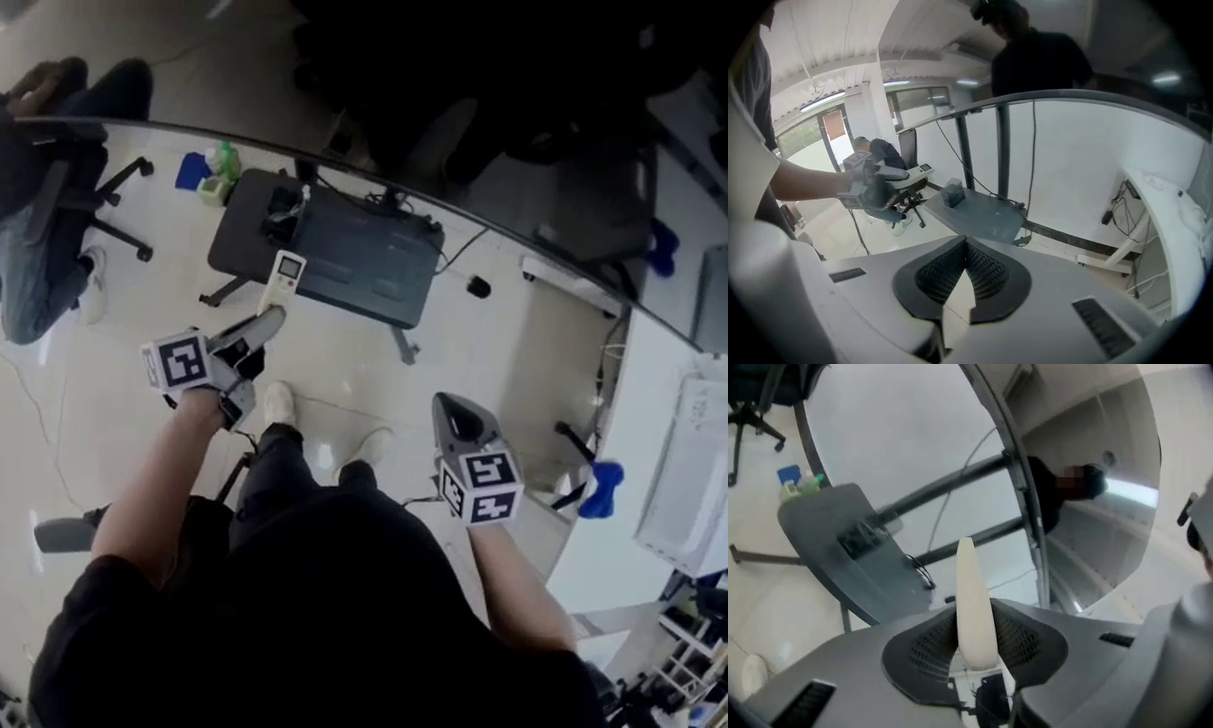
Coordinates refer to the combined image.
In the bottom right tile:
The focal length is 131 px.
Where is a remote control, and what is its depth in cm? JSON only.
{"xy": [972, 595], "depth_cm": 9.1}
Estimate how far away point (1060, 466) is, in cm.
19.6
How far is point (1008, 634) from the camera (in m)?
0.073
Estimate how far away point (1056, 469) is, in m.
0.199
